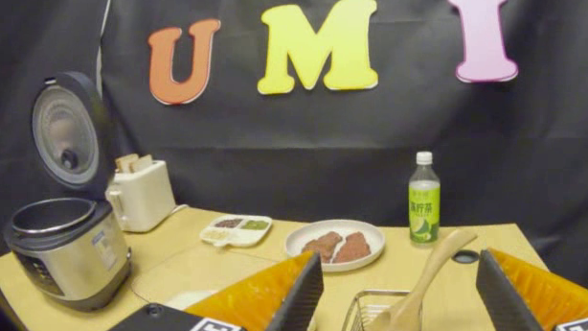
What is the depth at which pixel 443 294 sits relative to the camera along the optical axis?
39.9 cm

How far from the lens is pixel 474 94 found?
644mm

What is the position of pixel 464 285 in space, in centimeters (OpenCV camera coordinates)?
(25.6, 23.1, 40.4)

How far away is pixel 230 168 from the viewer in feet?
3.08

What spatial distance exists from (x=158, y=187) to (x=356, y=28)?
2.431 feet

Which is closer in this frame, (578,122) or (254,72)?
(578,122)

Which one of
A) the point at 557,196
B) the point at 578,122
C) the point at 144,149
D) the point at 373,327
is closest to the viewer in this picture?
the point at 373,327

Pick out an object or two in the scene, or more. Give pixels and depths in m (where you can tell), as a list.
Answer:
- white appliance [142,194]: 0.722 m
- green bottle [423,199]: 0.535 m
- small divided dish [239,228]: 0.722 m
- leaning spoon [437,260]
- cooker [69,249]
- clear container [173,278]

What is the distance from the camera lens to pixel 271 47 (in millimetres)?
845

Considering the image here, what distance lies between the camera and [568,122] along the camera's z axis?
55.1 cm

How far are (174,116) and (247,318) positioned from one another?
0.99 m

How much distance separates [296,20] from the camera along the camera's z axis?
810 mm

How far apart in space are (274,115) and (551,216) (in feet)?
2.87

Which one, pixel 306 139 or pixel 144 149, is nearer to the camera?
pixel 306 139

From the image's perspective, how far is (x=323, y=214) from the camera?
863mm

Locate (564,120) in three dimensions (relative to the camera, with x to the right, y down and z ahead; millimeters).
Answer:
(693, -123, 556)

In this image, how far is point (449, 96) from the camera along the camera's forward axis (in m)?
0.67

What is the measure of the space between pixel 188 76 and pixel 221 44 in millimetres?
164
